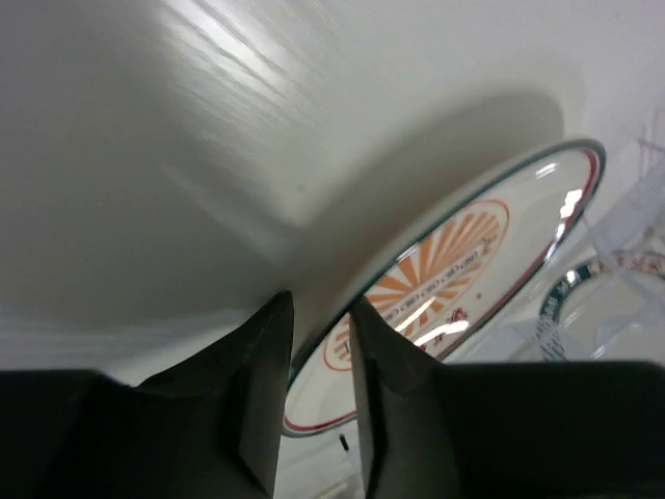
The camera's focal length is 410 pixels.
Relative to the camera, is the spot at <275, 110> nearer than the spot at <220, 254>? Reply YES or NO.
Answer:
YES
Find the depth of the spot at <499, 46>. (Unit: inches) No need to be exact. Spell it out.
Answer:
Four inches
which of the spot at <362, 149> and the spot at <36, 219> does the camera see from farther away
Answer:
The spot at <362, 149>
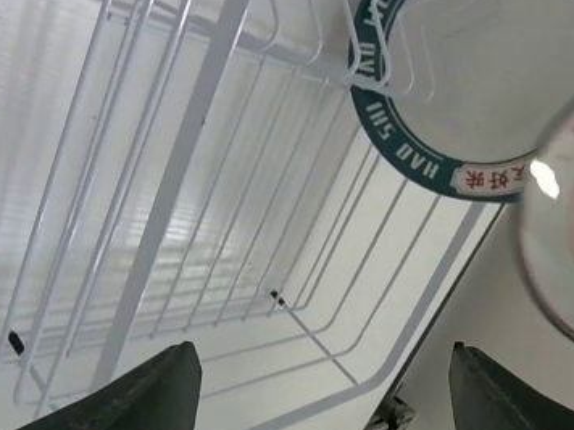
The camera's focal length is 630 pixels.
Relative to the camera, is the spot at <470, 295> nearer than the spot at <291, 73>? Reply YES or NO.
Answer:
NO
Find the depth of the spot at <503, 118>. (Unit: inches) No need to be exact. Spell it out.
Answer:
Sixteen inches
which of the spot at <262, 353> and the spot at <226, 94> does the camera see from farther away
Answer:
The spot at <262, 353>
